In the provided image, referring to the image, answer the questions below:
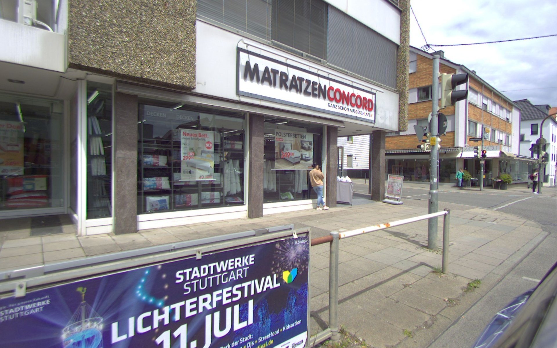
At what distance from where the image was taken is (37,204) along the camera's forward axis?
7.09 meters

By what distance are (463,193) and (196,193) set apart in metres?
16.4

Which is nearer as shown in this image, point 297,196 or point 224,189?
point 224,189

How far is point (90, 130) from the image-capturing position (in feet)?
19.0

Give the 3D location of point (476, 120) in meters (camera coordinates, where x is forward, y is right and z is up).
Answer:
(27.07, 18.93, 4.56)

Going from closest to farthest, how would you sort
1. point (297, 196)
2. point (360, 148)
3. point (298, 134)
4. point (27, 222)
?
point (27, 222) < point (298, 134) < point (297, 196) < point (360, 148)

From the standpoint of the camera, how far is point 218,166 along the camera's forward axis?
26.8 ft

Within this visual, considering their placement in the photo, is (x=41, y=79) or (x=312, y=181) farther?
(x=312, y=181)

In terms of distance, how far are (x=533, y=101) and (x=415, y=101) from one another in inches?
1328

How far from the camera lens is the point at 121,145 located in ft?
18.5

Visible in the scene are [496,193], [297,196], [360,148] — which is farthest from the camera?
[360,148]

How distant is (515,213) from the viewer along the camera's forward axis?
9938 mm

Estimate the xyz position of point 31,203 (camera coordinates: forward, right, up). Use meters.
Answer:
(7.01, -5.93, -0.77)

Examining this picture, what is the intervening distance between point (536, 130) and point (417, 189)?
38154 millimetres

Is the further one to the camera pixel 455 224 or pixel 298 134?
pixel 298 134

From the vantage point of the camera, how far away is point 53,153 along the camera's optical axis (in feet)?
23.4

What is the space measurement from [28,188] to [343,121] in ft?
29.3

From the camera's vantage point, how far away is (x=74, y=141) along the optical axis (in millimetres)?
16216

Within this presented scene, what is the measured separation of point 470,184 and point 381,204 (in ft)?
60.5

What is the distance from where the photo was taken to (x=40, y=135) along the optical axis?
9029 millimetres

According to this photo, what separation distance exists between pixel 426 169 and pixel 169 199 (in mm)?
26950

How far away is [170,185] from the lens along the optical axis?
23.8 ft

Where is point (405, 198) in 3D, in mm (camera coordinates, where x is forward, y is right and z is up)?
(13120, 5956, -1225)
